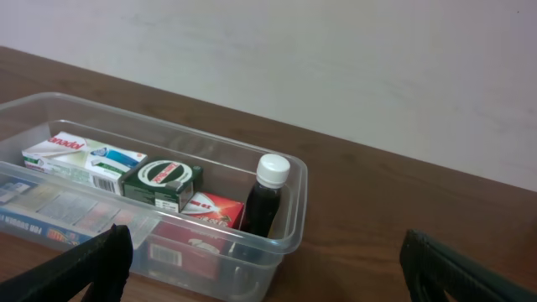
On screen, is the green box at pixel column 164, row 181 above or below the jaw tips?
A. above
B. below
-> A.
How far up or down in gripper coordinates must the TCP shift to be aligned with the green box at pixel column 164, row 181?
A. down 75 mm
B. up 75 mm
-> A.
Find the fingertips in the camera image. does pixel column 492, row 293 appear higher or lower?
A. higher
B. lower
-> B.
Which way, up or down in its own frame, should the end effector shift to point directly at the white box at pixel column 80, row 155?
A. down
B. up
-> A.
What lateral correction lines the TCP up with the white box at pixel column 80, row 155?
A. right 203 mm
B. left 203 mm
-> B.
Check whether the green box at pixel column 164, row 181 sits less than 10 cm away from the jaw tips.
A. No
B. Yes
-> A.
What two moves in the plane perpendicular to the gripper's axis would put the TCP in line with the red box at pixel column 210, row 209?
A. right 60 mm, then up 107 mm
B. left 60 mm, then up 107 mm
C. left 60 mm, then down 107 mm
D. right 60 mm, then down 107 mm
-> C.
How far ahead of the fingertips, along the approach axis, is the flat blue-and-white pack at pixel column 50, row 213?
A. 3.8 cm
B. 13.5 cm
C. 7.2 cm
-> B.
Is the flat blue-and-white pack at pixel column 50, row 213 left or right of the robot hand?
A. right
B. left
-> B.
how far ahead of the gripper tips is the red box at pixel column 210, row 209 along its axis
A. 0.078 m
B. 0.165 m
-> B.
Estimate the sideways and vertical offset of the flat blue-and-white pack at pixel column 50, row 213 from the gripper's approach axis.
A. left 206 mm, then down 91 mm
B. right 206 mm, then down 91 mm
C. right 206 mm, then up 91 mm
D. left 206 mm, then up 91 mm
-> A.
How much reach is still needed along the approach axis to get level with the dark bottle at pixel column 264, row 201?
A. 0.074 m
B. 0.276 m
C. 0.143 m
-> C.
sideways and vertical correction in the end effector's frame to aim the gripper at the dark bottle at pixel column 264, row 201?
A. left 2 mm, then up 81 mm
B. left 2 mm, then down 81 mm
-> B.
